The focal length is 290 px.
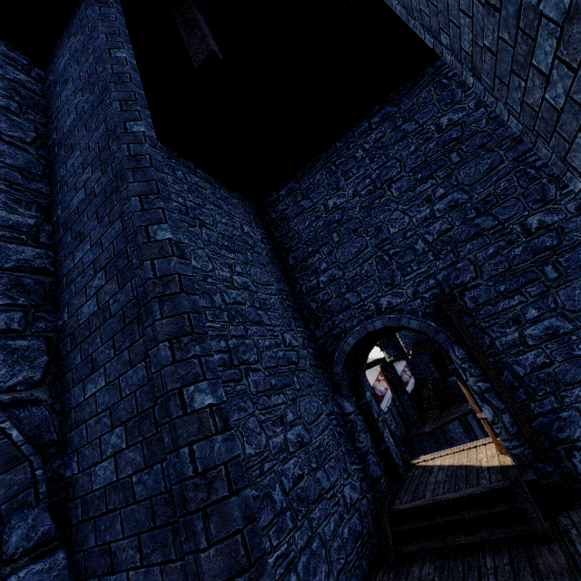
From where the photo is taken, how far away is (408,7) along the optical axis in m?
3.33

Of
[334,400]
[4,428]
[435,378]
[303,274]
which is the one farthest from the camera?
[435,378]

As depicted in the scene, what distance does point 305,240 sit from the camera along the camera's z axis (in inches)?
360

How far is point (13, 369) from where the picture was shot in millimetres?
2732

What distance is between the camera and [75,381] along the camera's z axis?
2.80 metres

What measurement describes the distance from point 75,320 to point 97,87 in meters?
3.02

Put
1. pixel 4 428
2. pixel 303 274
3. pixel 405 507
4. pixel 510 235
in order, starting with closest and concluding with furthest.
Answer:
pixel 4 428 → pixel 405 507 → pixel 510 235 → pixel 303 274

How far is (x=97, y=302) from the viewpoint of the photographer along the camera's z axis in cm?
284

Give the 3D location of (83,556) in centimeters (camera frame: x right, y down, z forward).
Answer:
(-163, 210, 229)

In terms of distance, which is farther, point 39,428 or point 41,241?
point 41,241

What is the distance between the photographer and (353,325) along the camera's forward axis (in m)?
7.93

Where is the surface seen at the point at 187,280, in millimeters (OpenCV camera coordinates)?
(-902, -91, 2543)

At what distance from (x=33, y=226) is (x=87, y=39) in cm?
295

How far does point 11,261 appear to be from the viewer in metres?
3.18

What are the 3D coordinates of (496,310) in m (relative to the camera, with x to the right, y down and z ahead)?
(4.46, 0.44, 6.30)

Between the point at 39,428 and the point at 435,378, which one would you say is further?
the point at 435,378

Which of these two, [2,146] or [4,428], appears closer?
[4,428]

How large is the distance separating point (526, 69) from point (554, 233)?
5.33 m

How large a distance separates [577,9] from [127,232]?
331 centimetres

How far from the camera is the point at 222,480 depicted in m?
1.86

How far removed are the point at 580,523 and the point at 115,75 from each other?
896 cm

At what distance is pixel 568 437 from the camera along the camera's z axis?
5406 mm

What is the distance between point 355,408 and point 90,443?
6.62 metres
